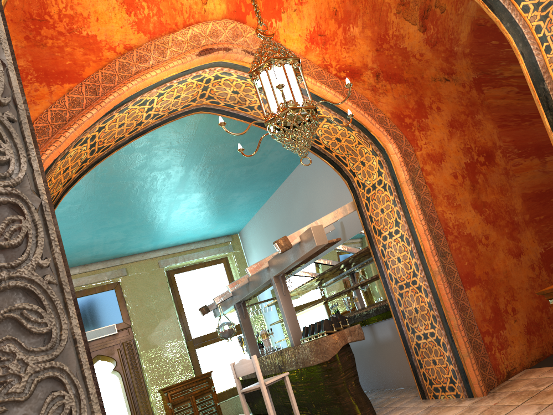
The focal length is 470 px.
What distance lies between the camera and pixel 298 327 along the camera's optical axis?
283 inches

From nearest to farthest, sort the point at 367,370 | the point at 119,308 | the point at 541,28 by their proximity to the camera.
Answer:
1. the point at 541,28
2. the point at 367,370
3. the point at 119,308

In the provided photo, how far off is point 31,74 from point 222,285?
28.2 feet

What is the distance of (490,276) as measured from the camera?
5.55m

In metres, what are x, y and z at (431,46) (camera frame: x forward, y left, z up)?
(6.49, -2.10, 2.28)

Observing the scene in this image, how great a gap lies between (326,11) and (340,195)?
10.5 ft

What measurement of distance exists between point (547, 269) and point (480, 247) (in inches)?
49.8

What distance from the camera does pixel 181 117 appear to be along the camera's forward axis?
623 cm

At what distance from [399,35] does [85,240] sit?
7.02 meters

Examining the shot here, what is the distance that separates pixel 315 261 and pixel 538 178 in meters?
4.39

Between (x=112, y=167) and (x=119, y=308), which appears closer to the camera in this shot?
(x=112, y=167)

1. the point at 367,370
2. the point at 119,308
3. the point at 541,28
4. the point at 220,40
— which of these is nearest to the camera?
the point at 541,28

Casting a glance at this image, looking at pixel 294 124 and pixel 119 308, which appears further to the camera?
pixel 119 308

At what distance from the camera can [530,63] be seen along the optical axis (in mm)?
3756

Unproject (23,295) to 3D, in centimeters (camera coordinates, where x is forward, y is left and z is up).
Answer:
(97, 44, -16)

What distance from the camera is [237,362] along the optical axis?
39.4 ft

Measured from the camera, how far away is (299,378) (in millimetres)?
6873

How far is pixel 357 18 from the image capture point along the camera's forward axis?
5.92 meters

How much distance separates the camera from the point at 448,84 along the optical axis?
649 centimetres

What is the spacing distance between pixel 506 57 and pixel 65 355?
7844 millimetres

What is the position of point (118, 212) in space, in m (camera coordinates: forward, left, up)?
(9.11, 2.68, -0.11)

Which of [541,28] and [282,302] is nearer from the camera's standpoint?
[541,28]

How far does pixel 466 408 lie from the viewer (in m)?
4.70
